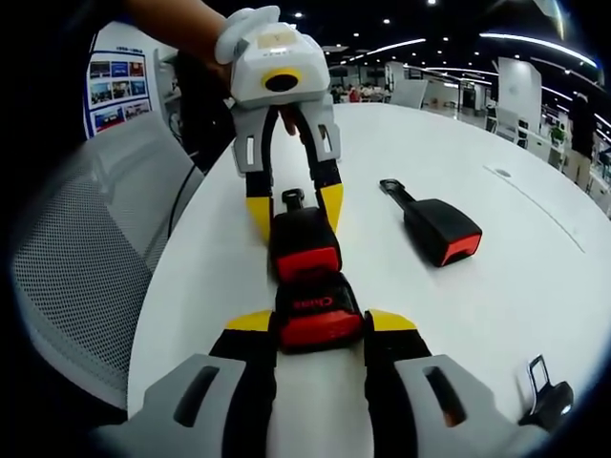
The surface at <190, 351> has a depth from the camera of 0.11 m.
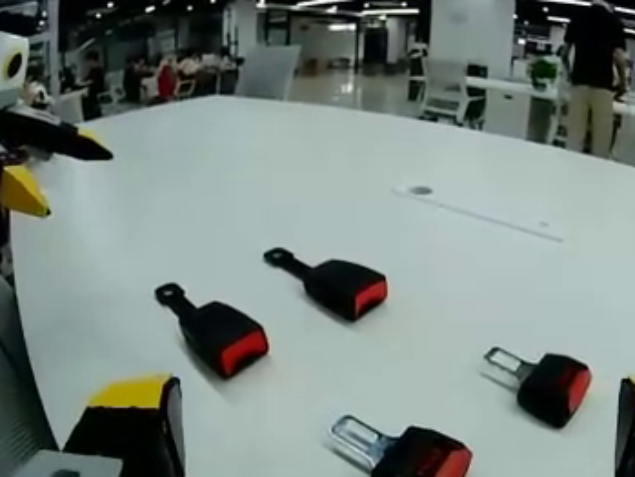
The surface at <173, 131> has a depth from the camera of 1.19 m.
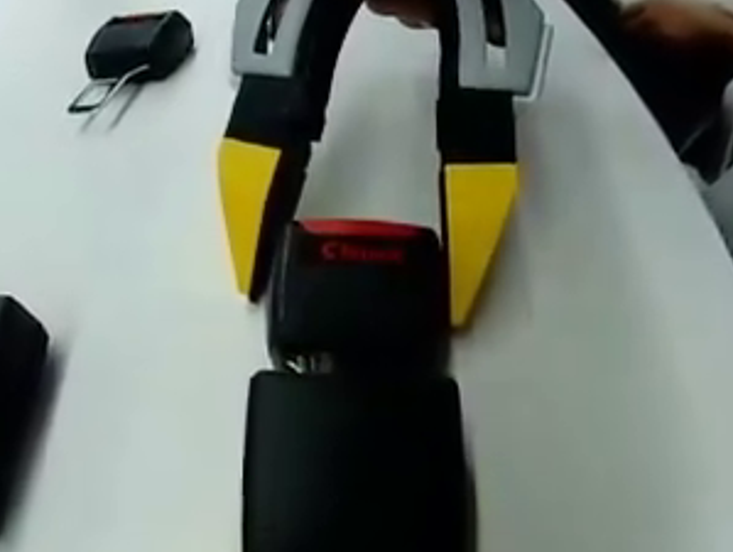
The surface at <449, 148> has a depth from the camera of 0.15 m.
